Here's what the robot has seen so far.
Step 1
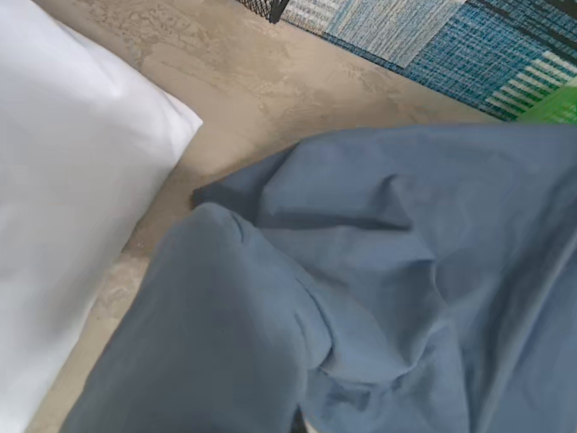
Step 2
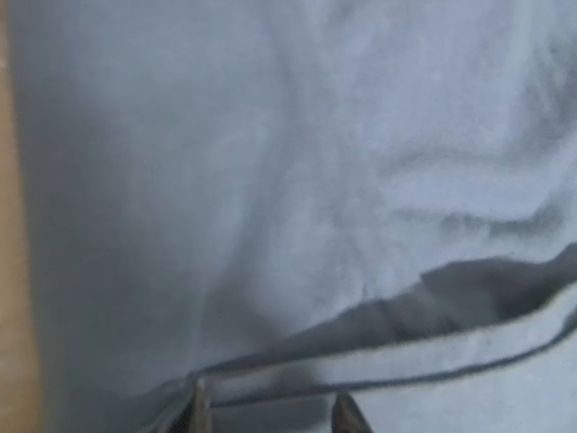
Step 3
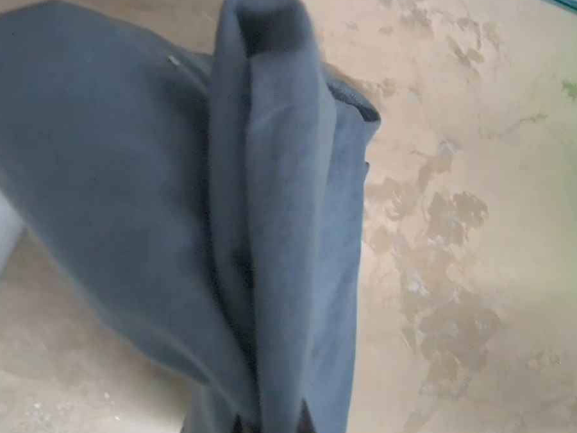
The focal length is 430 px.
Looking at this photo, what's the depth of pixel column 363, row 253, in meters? 0.307 m.
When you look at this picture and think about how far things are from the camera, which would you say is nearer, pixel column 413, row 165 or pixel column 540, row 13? Pixel column 413, row 165.
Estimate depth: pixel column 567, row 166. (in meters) 0.398 m.
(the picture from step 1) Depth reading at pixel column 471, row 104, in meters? 0.650 m.
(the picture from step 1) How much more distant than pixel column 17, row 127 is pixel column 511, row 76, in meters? 0.324 m.
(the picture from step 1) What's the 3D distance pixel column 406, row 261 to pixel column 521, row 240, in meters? 0.100 m.
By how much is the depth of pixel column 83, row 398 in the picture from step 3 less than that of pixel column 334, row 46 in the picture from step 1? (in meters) 0.301 m.
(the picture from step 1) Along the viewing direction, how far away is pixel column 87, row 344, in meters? 0.305 m.
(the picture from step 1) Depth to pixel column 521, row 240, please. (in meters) 0.374 m.
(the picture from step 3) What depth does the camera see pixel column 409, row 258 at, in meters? 0.324 m.
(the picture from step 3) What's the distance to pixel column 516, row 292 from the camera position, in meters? 0.372 m.
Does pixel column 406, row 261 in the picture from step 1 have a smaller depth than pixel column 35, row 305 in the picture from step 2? No.
